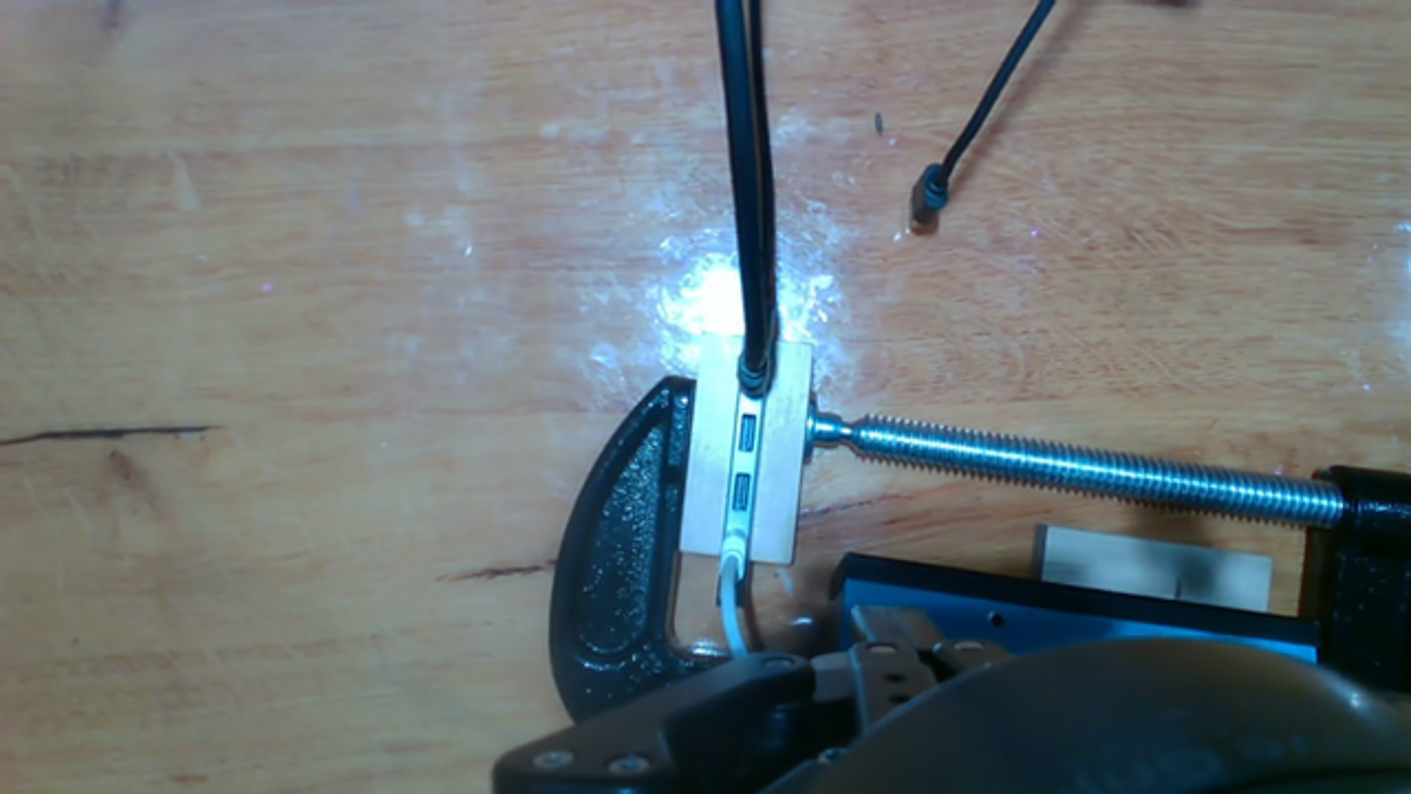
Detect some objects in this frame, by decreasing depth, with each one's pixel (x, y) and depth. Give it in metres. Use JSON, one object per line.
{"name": "silver metal block", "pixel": [1129, 565], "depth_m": 0.341}
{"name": "white cable", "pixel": [730, 570], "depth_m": 0.329}
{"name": "black USB cable", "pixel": [761, 272], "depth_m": 0.248}

